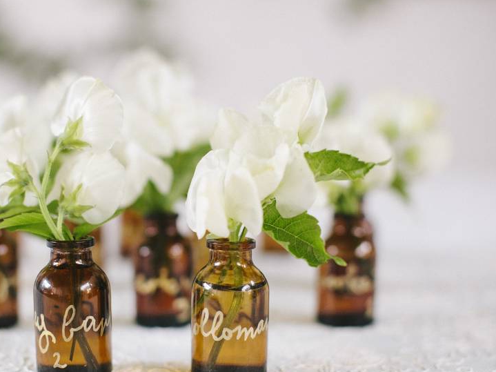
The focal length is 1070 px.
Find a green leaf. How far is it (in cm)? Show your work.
Pixel: (298, 236)
Endpoints: (264, 211), (343, 266)
Size in pixels = √((343 - 264)² + (266 - 211)²) = 96 px
Actual size ≈ 4.0 cm
Distance = focal length · actual size / size in pixels = 1070 · 4.0 / 96 = 44.6 cm
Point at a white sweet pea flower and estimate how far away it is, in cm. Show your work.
Pixel: (160, 104)
Endpoints: (130, 54), (187, 148)
Size in pixels = √((187 - 130)² + (148 - 54)²) = 110 px
Actual size ≈ 5.7 cm
Distance = focal length · actual size / size in pixels = 1070 · 5.7 / 110 = 55.4 cm
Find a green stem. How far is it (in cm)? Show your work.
Pixel: (230, 313)
Endpoints: (212, 368), (234, 252)
Size in pixels = √((234 - 212)² + (368 - 252)²) = 118 px
Actual size ≈ 5.0 cm
Distance = focal length · actual size / size in pixels = 1070 · 5.0 / 118 = 45.3 cm
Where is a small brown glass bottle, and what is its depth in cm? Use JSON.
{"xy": [72, 315], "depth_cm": 45.2}
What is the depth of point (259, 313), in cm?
45.4
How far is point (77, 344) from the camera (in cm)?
45.6
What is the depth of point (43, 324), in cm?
45.6
